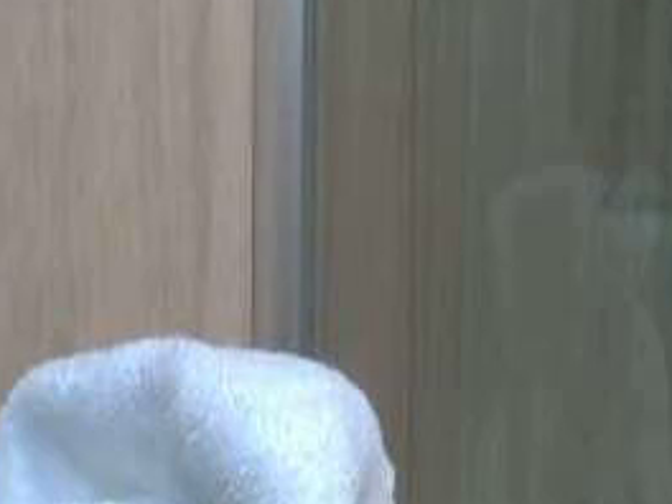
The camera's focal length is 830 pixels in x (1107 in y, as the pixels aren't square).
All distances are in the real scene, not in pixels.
Straight-line distance, point [607, 62] to point [131, 227]: 36.0 centimeters.
As far as I can tell, point [42, 500] is 21.5 centimeters from the camera.
Point [462, 286] and point [581, 431] sit about 12.2 centimeters from each other.
As the crow flies, point [227, 327] to point [42, 500] is 38.3 centimeters.
The range from the camera to point [581, 431] is 64.6 centimeters.
The distance from the camera to point [131, 227] is 48.4 centimeters.
In this image, the depth of point [607, 62] is roughly 62.4 centimeters.
